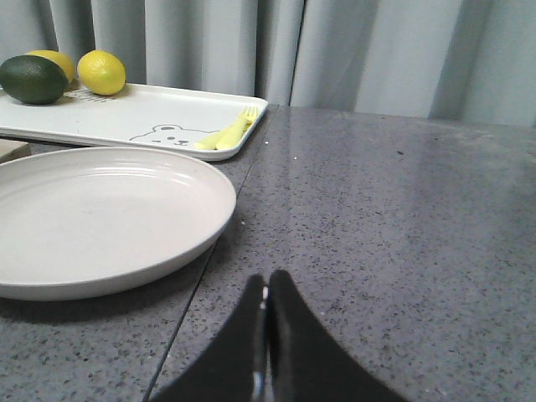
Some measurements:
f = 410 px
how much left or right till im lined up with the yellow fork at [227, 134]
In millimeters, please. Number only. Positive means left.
+46
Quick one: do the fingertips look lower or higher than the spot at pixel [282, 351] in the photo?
higher
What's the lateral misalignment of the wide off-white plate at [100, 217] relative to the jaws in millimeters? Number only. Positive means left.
+125
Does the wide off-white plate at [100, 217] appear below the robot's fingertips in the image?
no
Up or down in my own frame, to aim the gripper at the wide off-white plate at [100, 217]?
down
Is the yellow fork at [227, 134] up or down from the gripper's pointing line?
down
